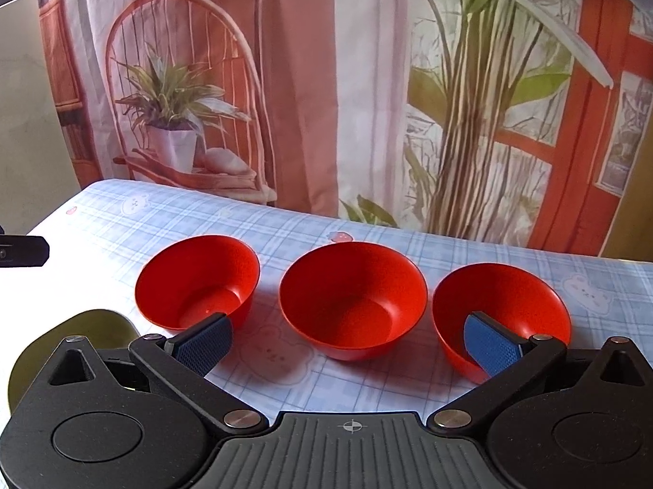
the potted plant at x=172, y=102 z distance from camera	56 cm
grip width for the red bowl at x=353, y=296	11 cm
the green plate at x=108, y=331 compared to the red bowl at x=353, y=296, nearer	The green plate
